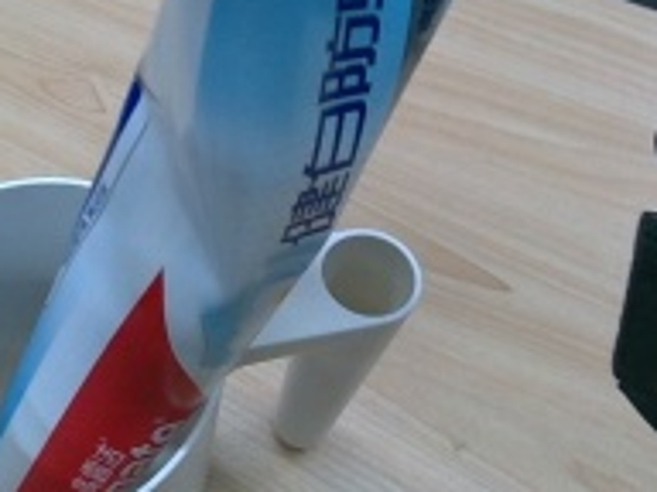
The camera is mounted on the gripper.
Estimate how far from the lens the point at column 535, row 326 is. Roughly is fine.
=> It's roughly 11 inches from the lens.
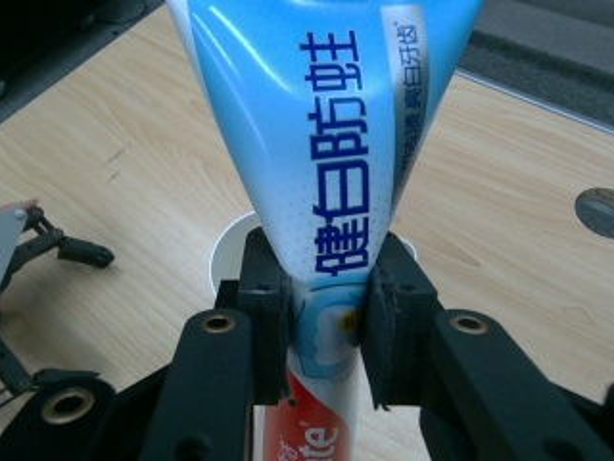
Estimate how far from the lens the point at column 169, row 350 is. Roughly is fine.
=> It's roughly 12 inches from the lens.
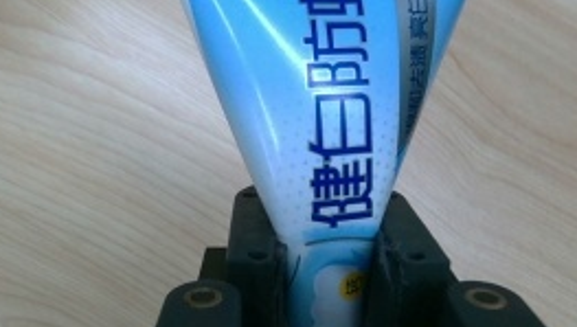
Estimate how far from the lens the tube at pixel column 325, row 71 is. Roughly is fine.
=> It's roughly 3 inches from the lens.
